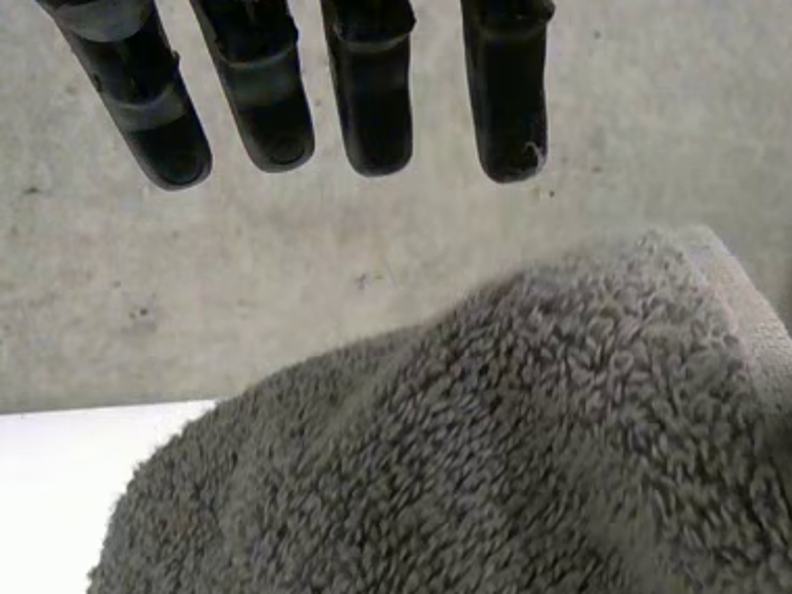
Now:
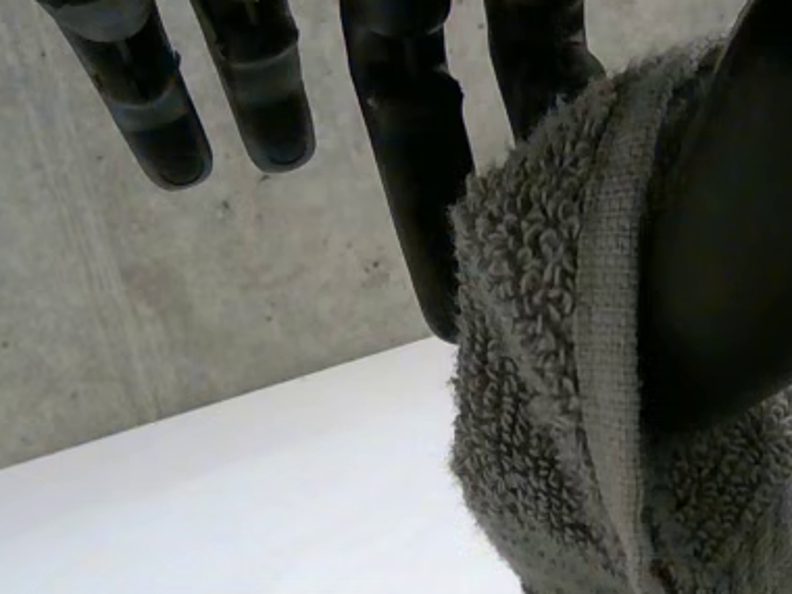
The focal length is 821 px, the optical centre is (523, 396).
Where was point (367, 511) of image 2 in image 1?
out of view
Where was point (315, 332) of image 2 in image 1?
[52, 368]
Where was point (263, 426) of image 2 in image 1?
out of view
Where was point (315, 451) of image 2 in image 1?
out of view
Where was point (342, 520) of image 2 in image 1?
out of view
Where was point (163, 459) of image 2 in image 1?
out of view
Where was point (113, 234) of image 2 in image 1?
out of view
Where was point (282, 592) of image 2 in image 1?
out of view
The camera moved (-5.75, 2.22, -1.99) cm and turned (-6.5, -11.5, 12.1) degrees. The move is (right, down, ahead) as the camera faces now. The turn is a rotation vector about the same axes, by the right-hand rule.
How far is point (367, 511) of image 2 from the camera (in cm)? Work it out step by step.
Match in image 1: out of view, so can't triangulate
Estimated depth ≈ 42.7 cm
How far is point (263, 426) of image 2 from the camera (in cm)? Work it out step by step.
Match in image 1: out of view, so can't triangulate
Estimated depth ≈ 59.1 cm
